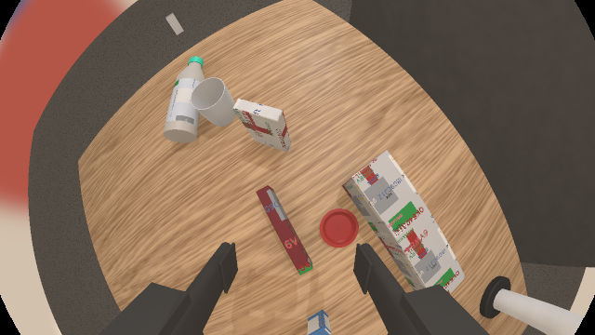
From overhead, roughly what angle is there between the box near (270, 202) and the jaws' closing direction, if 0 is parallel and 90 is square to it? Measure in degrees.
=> 62
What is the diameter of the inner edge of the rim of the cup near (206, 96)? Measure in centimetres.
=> 5
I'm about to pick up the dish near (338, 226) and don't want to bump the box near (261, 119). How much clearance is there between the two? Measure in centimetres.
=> 10
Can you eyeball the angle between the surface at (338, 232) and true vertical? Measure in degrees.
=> 90
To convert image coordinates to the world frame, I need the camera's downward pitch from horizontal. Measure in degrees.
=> 76
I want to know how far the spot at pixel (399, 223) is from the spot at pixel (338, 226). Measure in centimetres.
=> 9
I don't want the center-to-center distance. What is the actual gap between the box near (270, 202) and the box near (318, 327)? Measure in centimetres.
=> 7
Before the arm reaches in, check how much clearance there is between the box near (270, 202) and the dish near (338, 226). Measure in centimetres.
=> 3
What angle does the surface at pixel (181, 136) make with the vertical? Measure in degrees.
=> 0
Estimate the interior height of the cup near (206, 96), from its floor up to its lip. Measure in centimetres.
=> 6
